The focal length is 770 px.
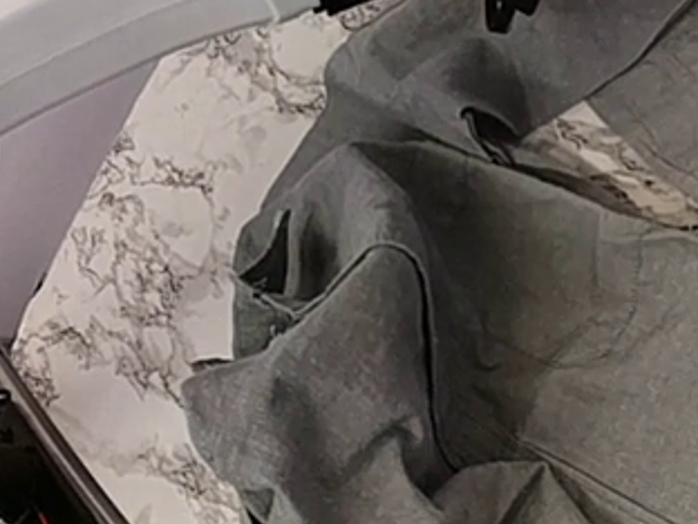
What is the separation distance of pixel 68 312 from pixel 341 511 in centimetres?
45.3

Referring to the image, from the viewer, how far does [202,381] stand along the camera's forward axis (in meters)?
0.247

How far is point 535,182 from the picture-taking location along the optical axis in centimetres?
34.8

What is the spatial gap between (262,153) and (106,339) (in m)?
0.194

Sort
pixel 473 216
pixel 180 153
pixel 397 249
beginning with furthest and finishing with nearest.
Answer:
pixel 180 153 > pixel 473 216 > pixel 397 249

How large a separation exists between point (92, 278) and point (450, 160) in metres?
0.369

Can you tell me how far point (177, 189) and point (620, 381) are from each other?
1.292 feet

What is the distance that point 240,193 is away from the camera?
1.765ft

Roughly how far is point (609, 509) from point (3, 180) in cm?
61.6

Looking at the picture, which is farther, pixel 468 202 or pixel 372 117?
pixel 372 117

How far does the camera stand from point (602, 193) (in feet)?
1.140

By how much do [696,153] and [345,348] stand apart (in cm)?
19.0

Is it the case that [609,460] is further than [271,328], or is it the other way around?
[271,328]

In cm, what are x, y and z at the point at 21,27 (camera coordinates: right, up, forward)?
(-11.3, 7.7, 23.9)

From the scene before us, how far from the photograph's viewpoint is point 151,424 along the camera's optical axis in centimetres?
51.5

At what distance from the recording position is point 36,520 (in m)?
0.536

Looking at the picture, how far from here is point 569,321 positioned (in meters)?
0.340

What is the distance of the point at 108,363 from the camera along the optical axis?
573 millimetres

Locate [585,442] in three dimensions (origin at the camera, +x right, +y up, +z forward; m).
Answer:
(0.100, -0.078, 0.315)

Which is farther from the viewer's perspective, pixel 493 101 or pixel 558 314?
pixel 493 101

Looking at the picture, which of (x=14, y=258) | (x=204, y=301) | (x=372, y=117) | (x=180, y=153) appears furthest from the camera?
(x=14, y=258)

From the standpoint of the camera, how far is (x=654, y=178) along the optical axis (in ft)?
1.127

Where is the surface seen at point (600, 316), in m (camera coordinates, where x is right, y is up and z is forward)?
(0.109, -0.025, 0.325)
